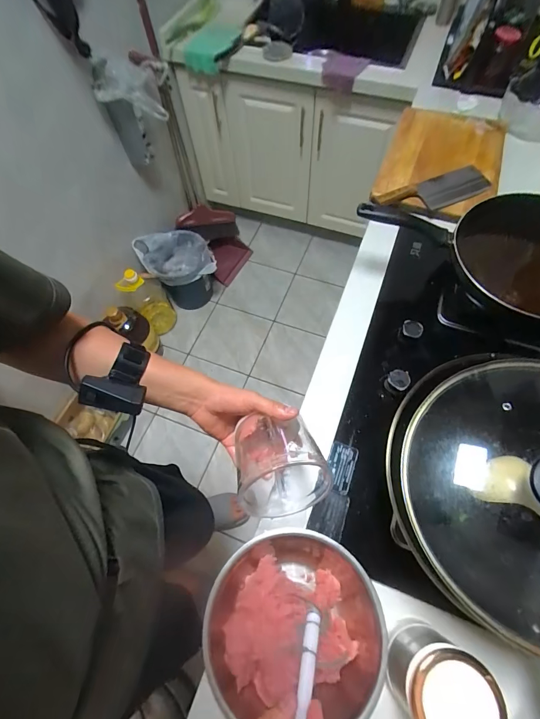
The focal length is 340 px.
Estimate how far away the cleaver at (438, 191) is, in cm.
81.7
